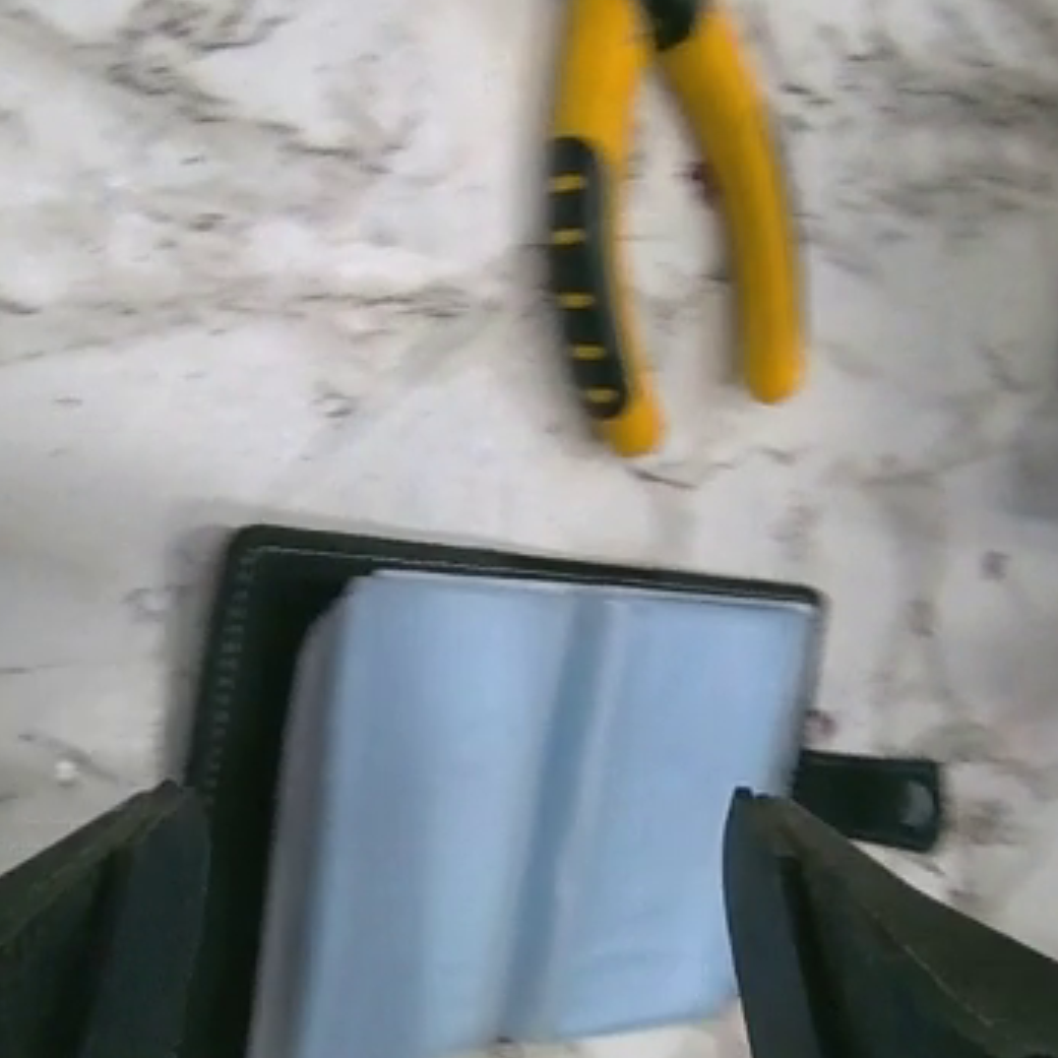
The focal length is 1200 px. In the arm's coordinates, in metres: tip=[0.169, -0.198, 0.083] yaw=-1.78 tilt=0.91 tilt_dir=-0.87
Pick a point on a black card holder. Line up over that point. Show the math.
Black card holder: at (285, 574)
Spot straight below the gripper: (238, 719)
Offset right in the picture ~ 0.008 m
Offset up in the picture ~ 0.023 m
Picture right, in the arm's axes = (cos(yaw), sin(yaw)) = (cos(-1.78), sin(-1.78)) = (-0.208, -0.978)
Picture up, in the arm's axes = (-sin(yaw), cos(yaw)) = (0.978, -0.208)
Move = offset right * picture right + offset up * picture up = 0.008 * (-0.208, -0.978) + 0.023 * (0.978, -0.208) = (0.021, -0.013) m
Target = tip + move = (0.169, -0.198) + (0.021, -0.013) = (0.190, -0.211) m
Length of the move = sqrt(0.021**2 + (-0.013)**2) = 0.025 m
Lined up before the move (within 0.02 m)? 0.025 >= 0.02, so no
